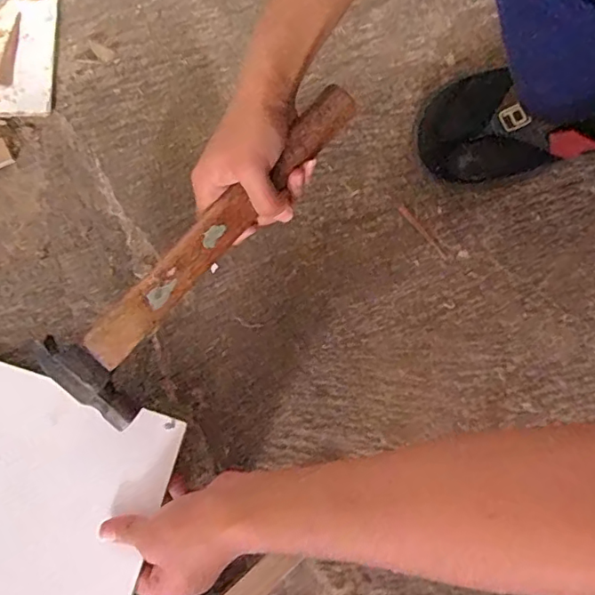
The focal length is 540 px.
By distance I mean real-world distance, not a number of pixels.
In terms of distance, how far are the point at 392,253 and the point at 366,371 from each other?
0.110 metres

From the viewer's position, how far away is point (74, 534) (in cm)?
42.6

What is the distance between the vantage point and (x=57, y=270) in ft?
1.590

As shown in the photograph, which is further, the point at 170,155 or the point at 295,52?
the point at 170,155

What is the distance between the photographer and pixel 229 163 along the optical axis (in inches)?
15.14

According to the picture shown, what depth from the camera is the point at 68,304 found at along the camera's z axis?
47.8cm

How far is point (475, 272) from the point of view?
1.620ft

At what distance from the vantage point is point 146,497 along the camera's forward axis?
1.370ft

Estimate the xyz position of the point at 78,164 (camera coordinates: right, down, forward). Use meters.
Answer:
(-0.211, -0.129, 0.506)

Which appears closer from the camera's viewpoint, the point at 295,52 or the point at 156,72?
the point at 295,52

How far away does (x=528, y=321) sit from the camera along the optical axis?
1.604ft

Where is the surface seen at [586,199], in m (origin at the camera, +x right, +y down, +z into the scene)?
(0.269, -0.092, 0.507)

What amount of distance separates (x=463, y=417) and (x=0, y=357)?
1.326 feet

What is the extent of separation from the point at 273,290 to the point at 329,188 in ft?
0.362

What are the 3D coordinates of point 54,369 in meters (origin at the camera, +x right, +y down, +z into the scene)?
(-0.176, 0.052, 0.386)

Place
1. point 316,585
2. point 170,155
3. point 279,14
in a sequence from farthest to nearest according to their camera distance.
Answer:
point 170,155
point 316,585
point 279,14

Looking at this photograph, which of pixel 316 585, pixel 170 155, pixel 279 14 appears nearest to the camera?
pixel 279 14

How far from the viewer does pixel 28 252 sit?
1.599ft

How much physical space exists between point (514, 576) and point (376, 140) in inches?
14.88

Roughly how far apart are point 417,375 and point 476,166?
0.192 metres

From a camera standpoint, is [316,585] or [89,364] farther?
[316,585]

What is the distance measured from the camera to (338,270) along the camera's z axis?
1.622ft

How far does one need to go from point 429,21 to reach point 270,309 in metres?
0.335
